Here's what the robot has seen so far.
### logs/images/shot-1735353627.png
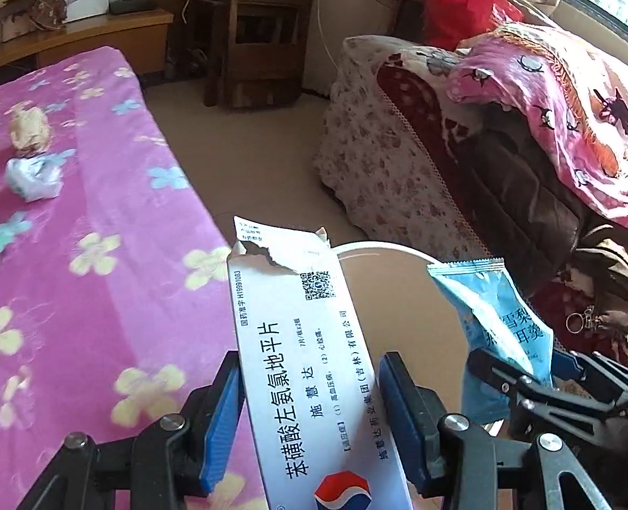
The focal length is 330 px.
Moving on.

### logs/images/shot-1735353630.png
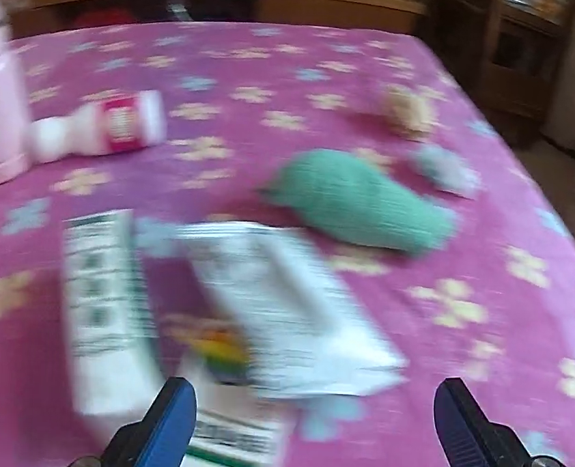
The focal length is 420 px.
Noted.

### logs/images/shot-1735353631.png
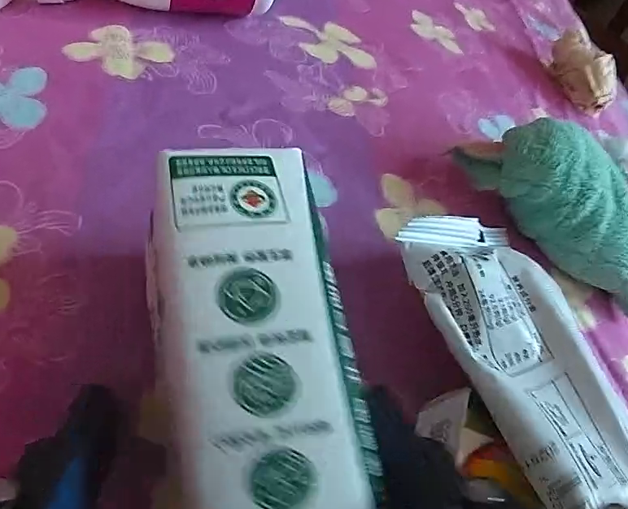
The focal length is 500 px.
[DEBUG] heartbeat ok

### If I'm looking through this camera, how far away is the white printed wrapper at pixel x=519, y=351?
Approximately 13.7 centimeters.

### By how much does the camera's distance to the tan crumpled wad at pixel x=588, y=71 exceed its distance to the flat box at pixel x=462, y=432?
The tan crumpled wad at pixel x=588, y=71 is 17.7 centimeters farther back.

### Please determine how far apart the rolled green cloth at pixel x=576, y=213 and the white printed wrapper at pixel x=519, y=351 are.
Roughly 8.2 centimeters.

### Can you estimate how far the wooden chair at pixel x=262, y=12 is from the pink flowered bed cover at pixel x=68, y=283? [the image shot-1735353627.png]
133.4 centimeters

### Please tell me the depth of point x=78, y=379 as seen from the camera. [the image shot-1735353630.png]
I'd say 15.1 centimeters.

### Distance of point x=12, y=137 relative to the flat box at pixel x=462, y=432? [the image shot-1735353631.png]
They're about 17.0 centimeters apart.

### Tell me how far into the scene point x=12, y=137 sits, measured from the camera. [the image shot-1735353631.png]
The depth is 14.7 centimeters.

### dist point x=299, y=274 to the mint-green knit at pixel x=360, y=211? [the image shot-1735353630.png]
The distance is about 7.7 centimeters.

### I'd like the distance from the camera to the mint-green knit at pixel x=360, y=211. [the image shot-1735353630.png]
Roughly 27.2 centimeters from the viewpoint.

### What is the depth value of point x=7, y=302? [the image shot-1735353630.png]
Close to 22.6 centimeters.

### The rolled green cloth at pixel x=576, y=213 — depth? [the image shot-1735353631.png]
That's 18.6 centimeters.

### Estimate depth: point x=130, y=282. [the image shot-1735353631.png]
It's 13.8 centimeters away.

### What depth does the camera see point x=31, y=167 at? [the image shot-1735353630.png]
32.3 centimeters, roughly.

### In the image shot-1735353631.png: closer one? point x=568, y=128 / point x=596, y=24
Point x=568, y=128 is in front.

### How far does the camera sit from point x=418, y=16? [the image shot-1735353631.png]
It's roughly 29.8 centimeters from the lens.

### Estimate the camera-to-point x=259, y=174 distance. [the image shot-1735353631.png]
The camera is 11.0 centimeters from point x=259, y=174.

